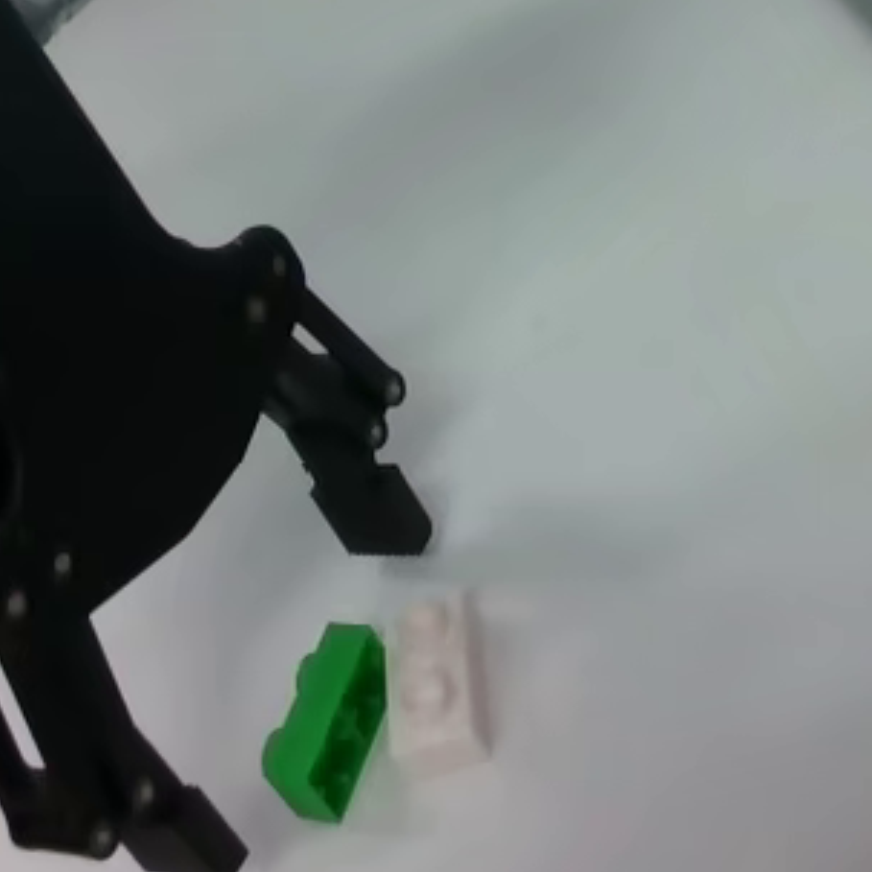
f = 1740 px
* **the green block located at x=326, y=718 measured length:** 3.4 cm
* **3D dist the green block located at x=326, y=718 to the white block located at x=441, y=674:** 2.2 cm
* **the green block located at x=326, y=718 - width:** 1.7 cm
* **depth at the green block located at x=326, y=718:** 30.8 cm
